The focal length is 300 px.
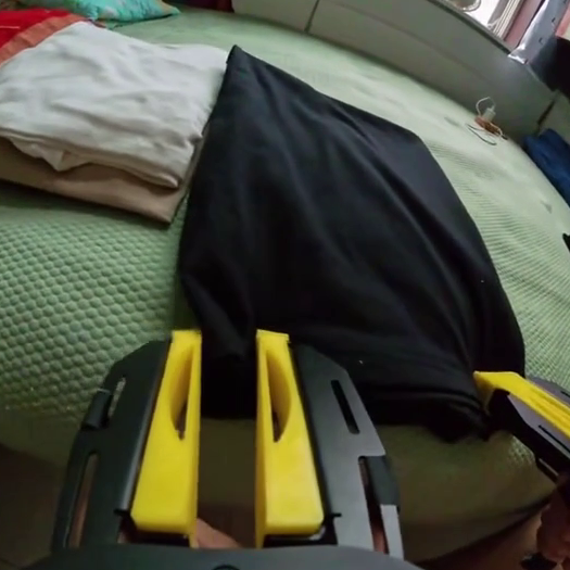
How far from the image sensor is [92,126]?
0.23 m

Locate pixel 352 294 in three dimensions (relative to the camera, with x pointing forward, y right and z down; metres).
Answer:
(0.237, 0.052, 0.006)

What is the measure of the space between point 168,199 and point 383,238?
7.62 inches

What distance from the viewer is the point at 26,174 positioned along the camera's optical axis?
0.680ft

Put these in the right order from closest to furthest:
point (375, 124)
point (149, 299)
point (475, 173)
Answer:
point (149, 299) → point (375, 124) → point (475, 173)

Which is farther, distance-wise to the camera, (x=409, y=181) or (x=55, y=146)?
(x=409, y=181)

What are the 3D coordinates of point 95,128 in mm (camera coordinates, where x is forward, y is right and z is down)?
(226, -160, -150)

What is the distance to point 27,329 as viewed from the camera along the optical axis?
0.516 ft

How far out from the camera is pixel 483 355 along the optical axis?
10.49 inches

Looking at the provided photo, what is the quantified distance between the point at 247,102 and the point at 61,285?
0.27m

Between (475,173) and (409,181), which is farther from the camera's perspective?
(475,173)

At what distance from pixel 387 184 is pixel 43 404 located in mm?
388

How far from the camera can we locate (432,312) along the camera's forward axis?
0.847 feet

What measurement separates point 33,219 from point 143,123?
13.0cm

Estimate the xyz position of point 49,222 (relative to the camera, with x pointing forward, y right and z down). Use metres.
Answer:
(0.207, -0.192, -0.063)

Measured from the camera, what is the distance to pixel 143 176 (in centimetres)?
24.1

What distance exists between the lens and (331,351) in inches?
8.15

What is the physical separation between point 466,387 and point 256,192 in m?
0.24

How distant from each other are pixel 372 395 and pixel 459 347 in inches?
4.30

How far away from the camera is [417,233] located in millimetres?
299

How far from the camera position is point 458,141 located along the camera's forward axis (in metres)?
0.71

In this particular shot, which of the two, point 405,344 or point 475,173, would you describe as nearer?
point 405,344

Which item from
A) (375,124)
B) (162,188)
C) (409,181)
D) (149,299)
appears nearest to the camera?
(149,299)
